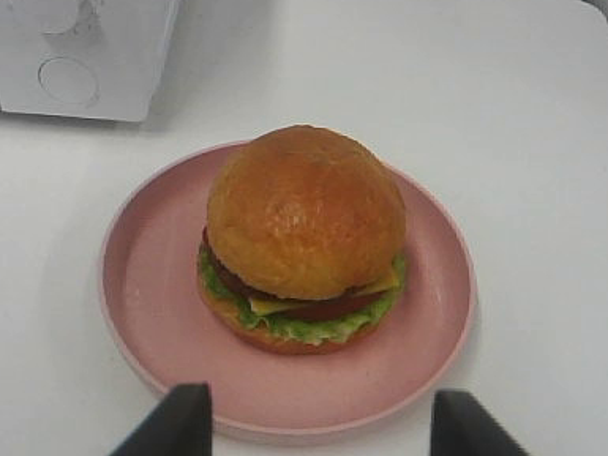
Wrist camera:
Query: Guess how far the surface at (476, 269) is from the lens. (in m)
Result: Approx. 0.471 meters
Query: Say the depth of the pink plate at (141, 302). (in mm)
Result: Approx. 431 millimeters
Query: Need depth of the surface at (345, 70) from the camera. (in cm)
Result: Approx. 60.8 centimeters
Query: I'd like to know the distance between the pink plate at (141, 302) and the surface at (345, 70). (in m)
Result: Approx. 0.268 meters
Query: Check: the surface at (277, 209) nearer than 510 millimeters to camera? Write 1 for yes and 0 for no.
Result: 1
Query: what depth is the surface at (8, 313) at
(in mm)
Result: Approx. 434 millimeters
